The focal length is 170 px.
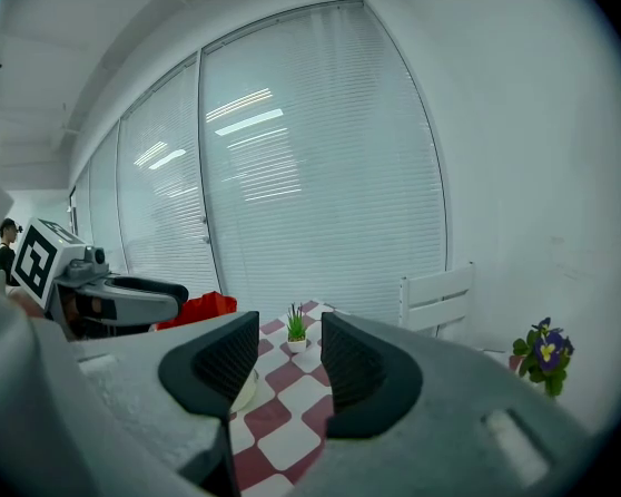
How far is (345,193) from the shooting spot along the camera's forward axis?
0.648 meters

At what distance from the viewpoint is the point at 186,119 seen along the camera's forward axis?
2.118 feet

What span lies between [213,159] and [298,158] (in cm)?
45.1

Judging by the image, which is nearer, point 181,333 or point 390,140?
point 181,333

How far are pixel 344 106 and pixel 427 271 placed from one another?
0.778 m

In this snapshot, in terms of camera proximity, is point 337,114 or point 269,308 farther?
point 269,308

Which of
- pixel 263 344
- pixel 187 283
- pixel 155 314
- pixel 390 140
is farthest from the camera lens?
pixel 187 283

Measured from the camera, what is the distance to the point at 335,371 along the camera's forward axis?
8.9 centimetres

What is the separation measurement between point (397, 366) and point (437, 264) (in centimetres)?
78.5

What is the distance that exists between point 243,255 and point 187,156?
2.088 feet

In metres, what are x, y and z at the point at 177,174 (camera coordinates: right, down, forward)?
(-0.743, -0.407, 0.715)

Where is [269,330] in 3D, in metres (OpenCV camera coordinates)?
(-0.133, 0.283, 0.541)

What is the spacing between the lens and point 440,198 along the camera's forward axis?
0.586 m

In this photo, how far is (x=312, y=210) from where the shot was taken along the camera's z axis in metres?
0.683

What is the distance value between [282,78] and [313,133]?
1.148 ft

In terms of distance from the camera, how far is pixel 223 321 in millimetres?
80

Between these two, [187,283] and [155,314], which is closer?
[155,314]

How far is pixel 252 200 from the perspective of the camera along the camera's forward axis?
711mm

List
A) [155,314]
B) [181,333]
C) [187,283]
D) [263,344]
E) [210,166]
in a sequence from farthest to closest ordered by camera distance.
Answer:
1. [187,283]
2. [210,166]
3. [263,344]
4. [155,314]
5. [181,333]

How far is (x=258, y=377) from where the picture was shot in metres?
0.351

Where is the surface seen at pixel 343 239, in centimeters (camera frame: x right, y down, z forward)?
(13.5, -3.8, 68.9)

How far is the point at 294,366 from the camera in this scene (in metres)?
0.388

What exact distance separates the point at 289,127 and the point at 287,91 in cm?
19.2
